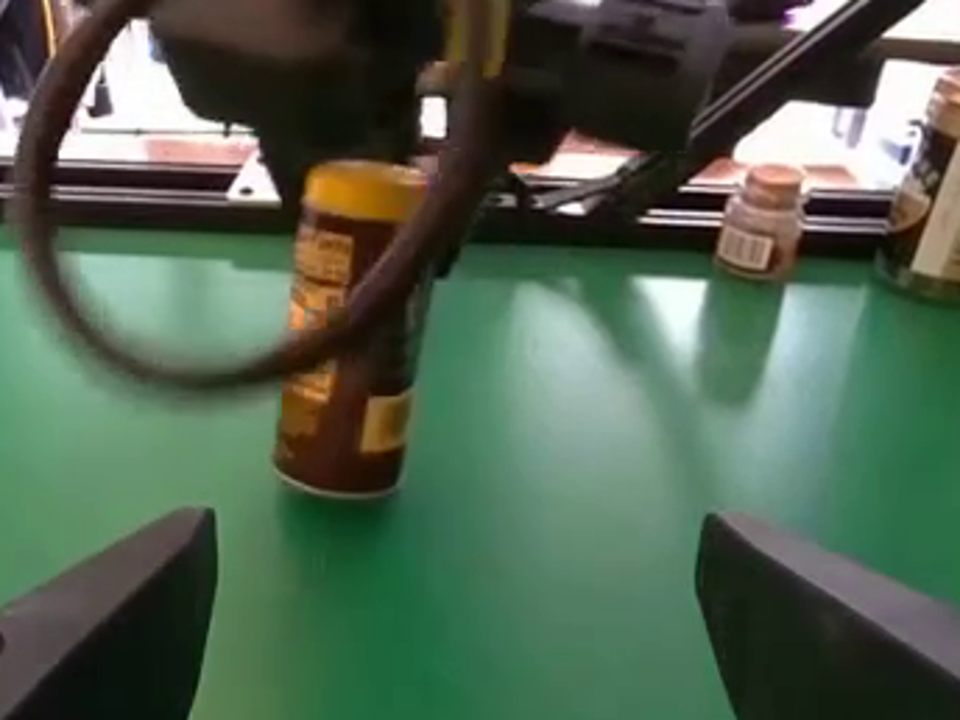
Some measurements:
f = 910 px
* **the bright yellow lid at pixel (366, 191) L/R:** left
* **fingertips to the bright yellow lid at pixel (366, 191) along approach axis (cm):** 17.8
